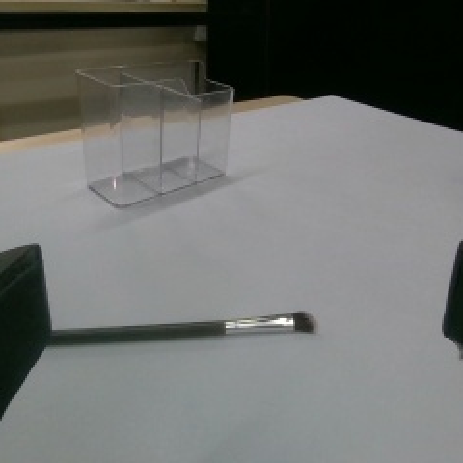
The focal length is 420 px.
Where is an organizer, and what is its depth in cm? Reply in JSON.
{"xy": [157, 110], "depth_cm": 32.8}
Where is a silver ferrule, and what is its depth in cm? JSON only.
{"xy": [274, 323], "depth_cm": 24.3}
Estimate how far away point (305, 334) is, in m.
0.24
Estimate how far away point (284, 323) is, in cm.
24.4
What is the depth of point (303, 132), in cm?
55.4
